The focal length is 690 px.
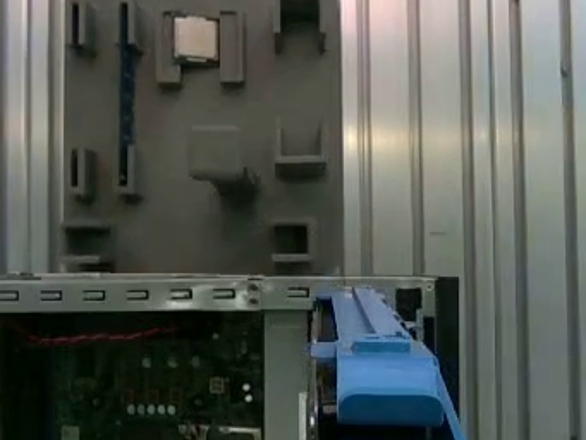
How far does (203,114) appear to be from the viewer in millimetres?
526

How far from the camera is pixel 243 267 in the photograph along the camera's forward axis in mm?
519

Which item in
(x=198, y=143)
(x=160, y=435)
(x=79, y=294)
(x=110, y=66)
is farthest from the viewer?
(x=110, y=66)

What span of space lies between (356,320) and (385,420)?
4.4cm

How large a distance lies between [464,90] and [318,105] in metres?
0.115

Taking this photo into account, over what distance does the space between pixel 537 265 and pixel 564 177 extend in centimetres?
7.2

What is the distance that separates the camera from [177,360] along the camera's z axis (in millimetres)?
499

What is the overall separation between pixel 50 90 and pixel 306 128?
0.659 feet

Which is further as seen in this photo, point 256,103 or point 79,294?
point 256,103

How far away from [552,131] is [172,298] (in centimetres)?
33.6

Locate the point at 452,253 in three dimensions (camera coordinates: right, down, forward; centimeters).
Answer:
(12.4, 2.6, 52.2)

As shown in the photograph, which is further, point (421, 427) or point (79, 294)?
point (79, 294)

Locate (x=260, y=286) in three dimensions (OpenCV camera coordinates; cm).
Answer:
(-1.6, 3.4, 35.1)

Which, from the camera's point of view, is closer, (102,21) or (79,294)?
(79,294)

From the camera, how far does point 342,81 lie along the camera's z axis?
535 millimetres

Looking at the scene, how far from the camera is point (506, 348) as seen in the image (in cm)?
51.6

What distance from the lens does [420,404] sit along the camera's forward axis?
0.109 meters

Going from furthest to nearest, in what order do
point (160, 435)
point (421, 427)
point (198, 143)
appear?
point (160, 435) → point (198, 143) → point (421, 427)

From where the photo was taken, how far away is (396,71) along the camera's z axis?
1.753 feet

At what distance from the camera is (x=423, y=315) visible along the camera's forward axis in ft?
1.153

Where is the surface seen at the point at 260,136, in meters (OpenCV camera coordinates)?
(-0.024, -0.063, 0.524)

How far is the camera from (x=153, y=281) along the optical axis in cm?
35.1

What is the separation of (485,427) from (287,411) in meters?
0.223
